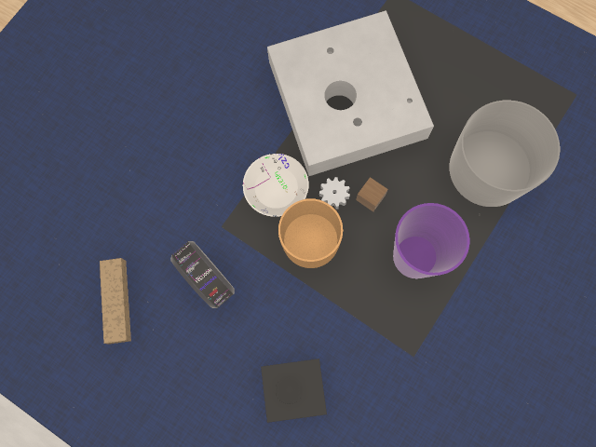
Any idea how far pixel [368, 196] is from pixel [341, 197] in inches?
1.5 inches
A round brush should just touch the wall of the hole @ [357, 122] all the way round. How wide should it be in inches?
0.5 inches
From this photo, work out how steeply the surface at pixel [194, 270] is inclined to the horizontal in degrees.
0 degrees
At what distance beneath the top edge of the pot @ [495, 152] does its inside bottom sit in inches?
3.2 inches
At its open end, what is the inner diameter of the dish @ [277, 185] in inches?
3.3 inches
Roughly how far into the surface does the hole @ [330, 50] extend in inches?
0.4 inches
